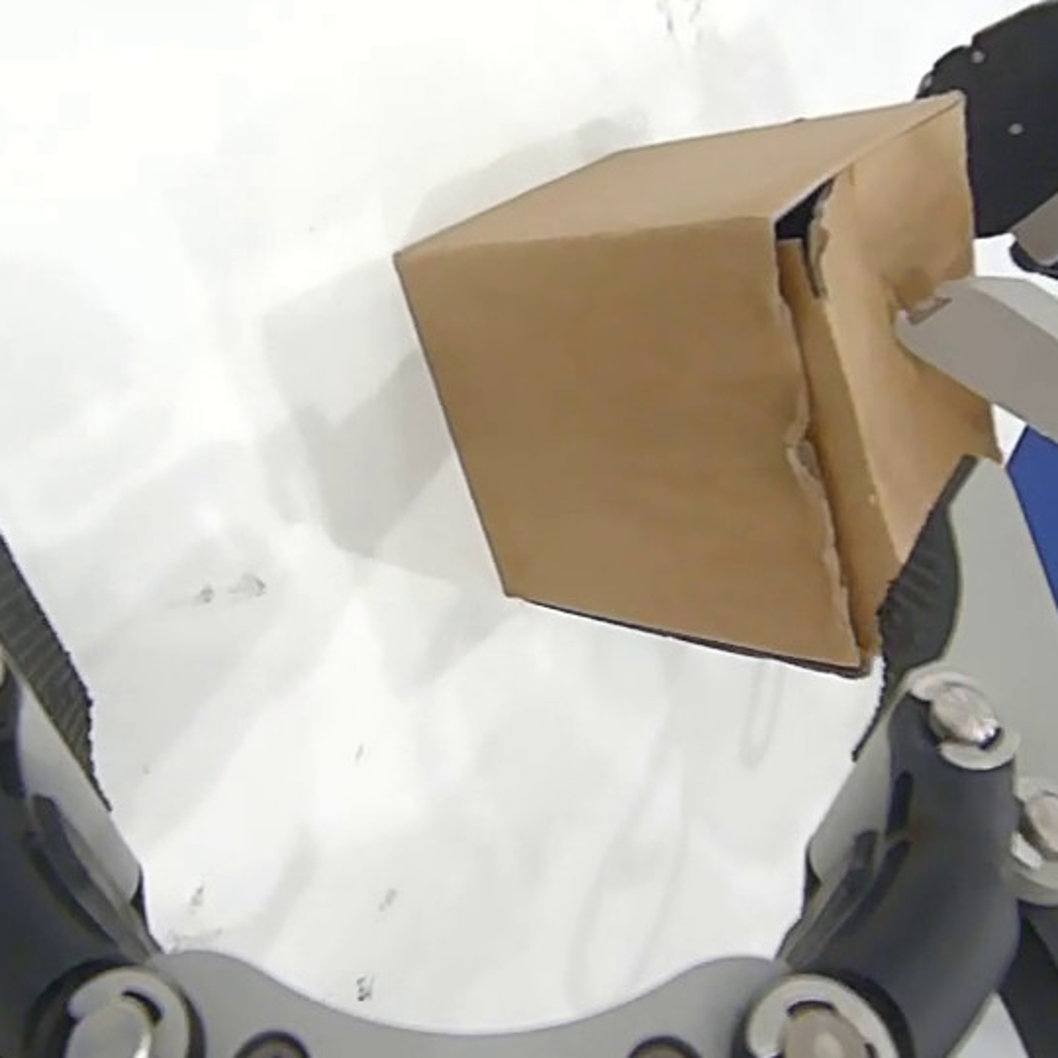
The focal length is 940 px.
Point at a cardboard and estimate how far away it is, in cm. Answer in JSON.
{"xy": [694, 424], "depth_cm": 15.3}
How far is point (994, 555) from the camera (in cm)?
9.9
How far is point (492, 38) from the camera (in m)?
0.20
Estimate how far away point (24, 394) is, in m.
0.14
